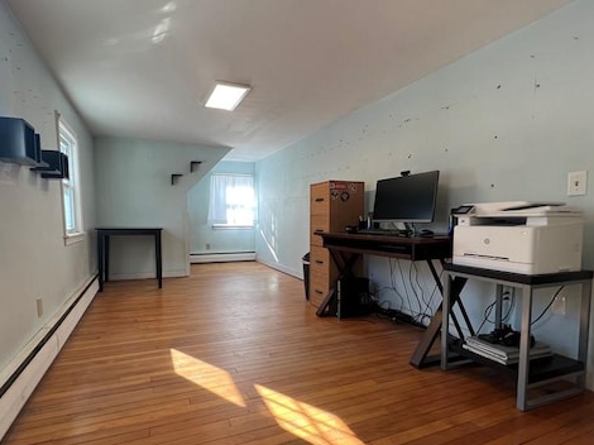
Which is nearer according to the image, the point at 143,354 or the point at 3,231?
the point at 3,231

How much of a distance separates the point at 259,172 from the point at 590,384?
593cm

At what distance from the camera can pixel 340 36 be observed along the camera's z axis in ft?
7.49

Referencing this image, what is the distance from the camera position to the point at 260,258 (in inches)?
271

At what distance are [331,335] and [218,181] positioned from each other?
495 cm

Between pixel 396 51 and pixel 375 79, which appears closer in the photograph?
pixel 396 51

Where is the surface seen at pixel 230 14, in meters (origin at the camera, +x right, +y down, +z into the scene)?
(-0.39, -1.20, 2.00)

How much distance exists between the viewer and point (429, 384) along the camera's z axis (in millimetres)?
1911

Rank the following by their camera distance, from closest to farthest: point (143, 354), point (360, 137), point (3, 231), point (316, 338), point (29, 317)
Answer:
point (3, 231) → point (29, 317) → point (143, 354) → point (316, 338) → point (360, 137)

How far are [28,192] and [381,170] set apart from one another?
292 centimetres

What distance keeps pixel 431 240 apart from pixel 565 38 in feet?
4.39

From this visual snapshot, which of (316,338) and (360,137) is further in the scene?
(360,137)

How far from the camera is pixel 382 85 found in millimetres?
3145

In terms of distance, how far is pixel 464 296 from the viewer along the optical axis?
2.61 metres

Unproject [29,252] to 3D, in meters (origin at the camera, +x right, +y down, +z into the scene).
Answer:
(-1.65, 0.19, 1.96)

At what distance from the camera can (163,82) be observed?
2.93 m

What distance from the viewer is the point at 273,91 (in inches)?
127

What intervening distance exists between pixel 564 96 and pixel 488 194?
0.68 metres

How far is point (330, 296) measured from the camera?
3.25 meters

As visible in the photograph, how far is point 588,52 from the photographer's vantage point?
1.97 m

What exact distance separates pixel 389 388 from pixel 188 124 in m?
3.76

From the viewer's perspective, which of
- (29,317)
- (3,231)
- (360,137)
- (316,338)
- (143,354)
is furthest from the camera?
(360,137)

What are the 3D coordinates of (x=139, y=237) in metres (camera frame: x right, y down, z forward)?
(-2.46, 0.24, 5.08)
